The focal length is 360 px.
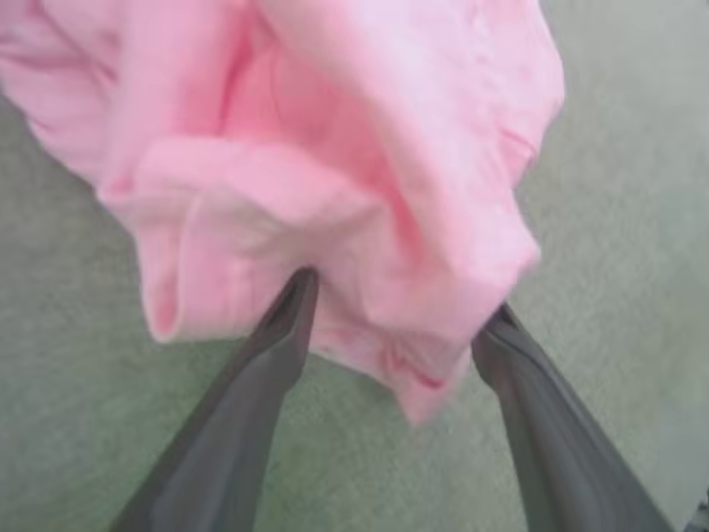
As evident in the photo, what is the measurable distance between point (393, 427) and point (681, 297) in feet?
0.561

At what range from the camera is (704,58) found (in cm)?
25.8

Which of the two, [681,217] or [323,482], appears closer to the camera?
[323,482]

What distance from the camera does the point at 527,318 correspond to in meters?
0.145

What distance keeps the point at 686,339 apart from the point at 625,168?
0.095 meters

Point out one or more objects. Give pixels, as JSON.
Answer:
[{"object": "garment", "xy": [317, 148]}]

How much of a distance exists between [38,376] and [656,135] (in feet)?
1.019

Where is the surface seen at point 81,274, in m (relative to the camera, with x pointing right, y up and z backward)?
(-0.080, -0.002, -0.107)

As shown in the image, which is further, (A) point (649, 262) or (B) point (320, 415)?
(A) point (649, 262)

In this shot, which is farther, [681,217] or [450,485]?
[681,217]

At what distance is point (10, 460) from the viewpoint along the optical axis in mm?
92

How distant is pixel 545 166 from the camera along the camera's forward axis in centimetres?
17.1

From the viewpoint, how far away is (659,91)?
8.73 inches

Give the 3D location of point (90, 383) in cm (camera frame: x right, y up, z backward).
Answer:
(-7.2, -3.2, -10.1)

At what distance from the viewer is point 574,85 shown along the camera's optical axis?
0.196m

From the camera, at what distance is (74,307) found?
105 mm

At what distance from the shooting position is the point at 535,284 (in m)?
0.151

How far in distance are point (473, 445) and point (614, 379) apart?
77 millimetres
